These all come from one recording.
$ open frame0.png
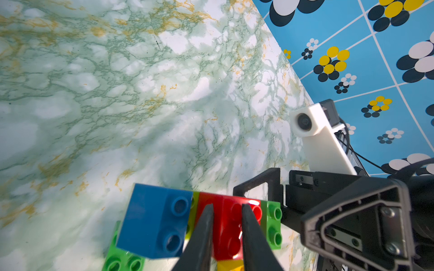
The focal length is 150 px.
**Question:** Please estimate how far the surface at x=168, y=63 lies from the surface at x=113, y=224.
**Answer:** 20.9 centimeters.

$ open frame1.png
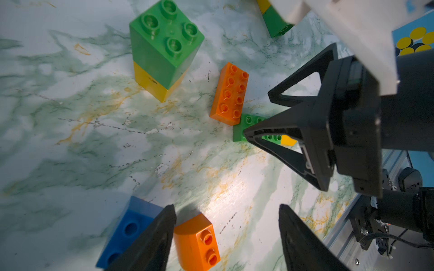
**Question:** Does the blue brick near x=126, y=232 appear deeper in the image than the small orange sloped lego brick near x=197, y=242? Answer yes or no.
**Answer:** No.

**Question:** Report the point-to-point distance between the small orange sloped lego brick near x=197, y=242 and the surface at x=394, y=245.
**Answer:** 48.5 centimeters.

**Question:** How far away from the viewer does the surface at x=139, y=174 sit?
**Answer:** 14.0 centimeters.

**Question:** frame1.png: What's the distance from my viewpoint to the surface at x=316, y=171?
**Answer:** 10.3 centimeters.

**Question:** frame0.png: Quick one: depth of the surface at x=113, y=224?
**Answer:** 16.0 centimeters.

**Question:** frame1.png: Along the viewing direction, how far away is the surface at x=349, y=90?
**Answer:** 8.9 centimeters.

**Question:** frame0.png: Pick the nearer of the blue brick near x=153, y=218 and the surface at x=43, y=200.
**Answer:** The blue brick near x=153, y=218.

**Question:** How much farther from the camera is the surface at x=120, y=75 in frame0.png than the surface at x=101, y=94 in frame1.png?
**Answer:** 6.3 centimeters.

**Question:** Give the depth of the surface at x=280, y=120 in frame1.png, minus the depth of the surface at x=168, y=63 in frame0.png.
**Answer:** -12.9 centimeters.

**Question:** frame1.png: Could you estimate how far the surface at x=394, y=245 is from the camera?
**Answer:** 34.1 centimeters.

